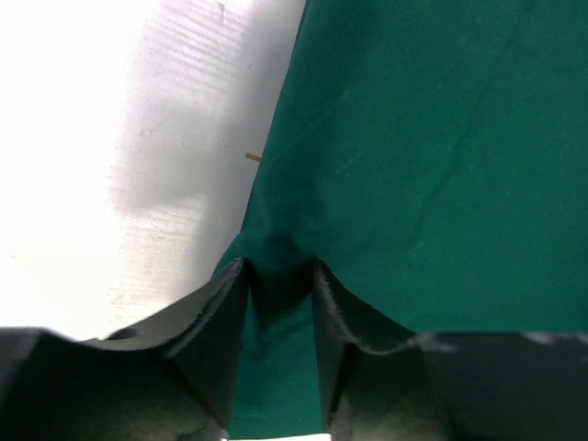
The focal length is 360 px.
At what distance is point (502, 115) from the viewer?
167 mm

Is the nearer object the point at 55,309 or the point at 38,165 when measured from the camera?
the point at 38,165

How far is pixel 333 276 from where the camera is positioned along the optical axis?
12.1 cm

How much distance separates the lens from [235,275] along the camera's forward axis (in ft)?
0.40

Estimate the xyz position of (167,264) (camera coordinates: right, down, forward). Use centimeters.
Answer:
(-6.7, 2.1, 19.4)

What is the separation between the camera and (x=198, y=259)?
19.9 centimetres

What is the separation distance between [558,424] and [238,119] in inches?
6.52

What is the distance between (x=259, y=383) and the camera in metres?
0.16

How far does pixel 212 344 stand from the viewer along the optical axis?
0.284 ft

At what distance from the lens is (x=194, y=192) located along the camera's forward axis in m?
0.18

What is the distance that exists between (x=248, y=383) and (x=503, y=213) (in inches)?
6.49

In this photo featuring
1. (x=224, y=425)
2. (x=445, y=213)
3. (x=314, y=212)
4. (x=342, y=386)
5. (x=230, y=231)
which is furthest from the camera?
(x=230, y=231)

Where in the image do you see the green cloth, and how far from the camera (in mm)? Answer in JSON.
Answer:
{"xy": [431, 166], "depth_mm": 155}

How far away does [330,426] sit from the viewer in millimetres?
74

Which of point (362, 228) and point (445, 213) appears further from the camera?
point (445, 213)

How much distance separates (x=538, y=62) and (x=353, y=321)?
158 millimetres

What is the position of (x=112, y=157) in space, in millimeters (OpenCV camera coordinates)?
(-80, -30, 161)

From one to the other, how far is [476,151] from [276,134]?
101 millimetres
